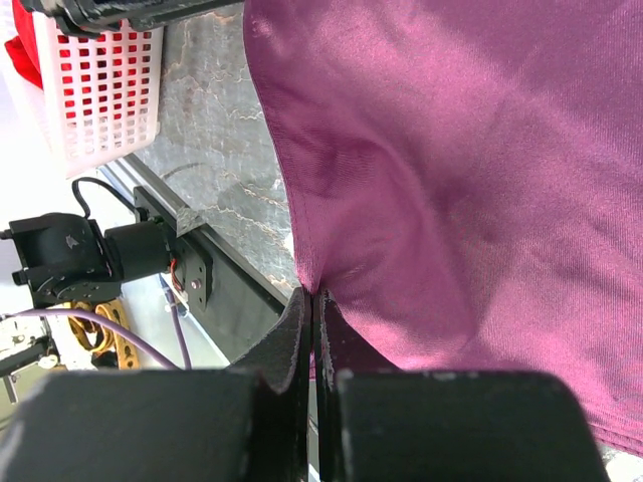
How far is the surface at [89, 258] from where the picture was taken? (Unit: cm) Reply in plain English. The distance from the camera to the surface at [89, 258] is 38.1 centimetres.
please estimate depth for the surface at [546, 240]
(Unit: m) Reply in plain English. From where the picture was taken, the surface at [546, 240] is about 0.142 metres away.
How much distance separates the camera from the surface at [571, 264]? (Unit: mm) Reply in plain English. The surface at [571, 264] appears at a camera distance of 138 millimetres.
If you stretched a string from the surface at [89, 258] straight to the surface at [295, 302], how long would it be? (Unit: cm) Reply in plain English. Taking depth into account, the surface at [89, 258] and the surface at [295, 302] are 33.6 centimetres apart.
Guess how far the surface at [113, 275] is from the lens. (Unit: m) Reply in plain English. The depth of the surface at [113, 275] is 0.403 metres.
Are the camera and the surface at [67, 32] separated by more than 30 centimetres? no
